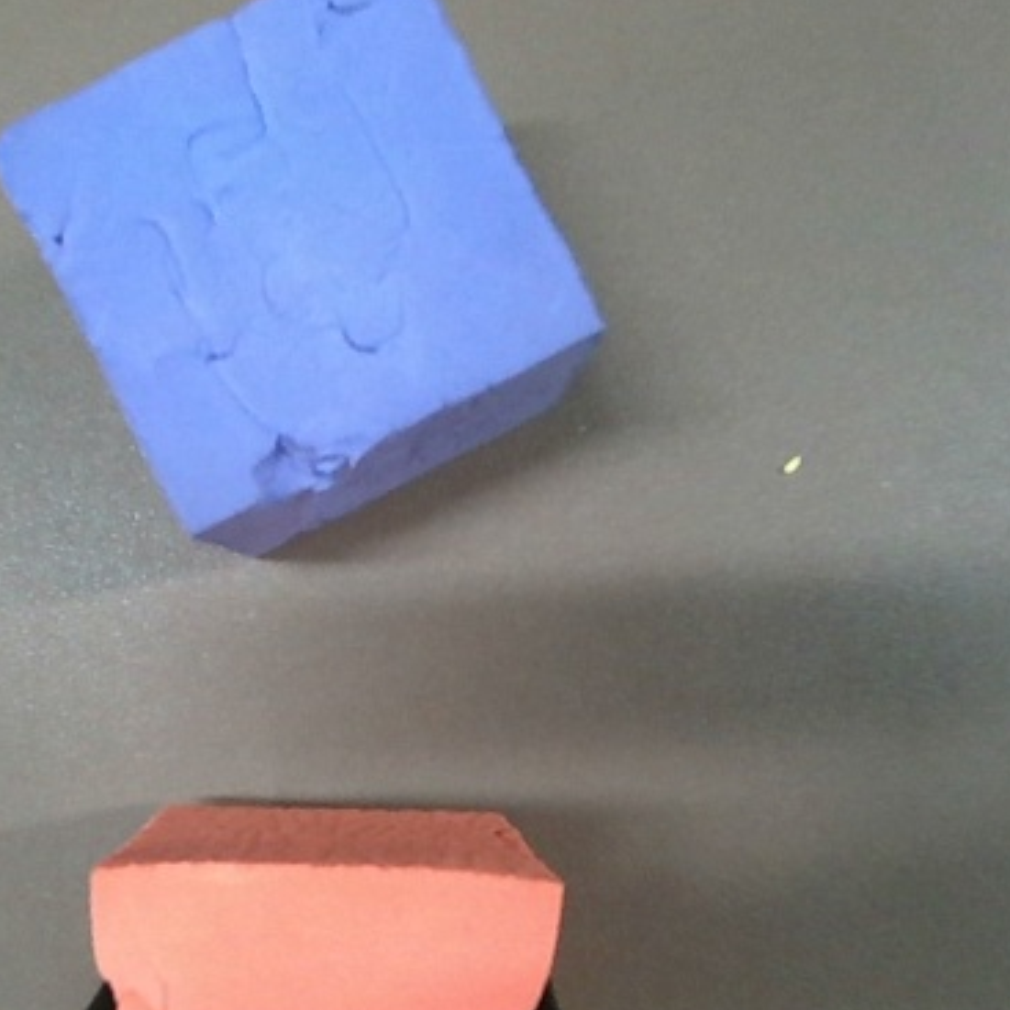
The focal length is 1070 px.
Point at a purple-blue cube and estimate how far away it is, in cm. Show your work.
Pixel: (295, 251)
Edges: (100, 362), (509, 146)
Span in the image = sqrt((509 - 100)^2 + (362 - 146)^2) = 463 px
Actual span ≈ 5.9 cm
Distance = focal length * actual span / span in the image = 1070 * 5.9 / 463 = 13.6 cm
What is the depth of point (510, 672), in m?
0.197
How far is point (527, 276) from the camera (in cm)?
13.7
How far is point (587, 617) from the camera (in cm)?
19.6
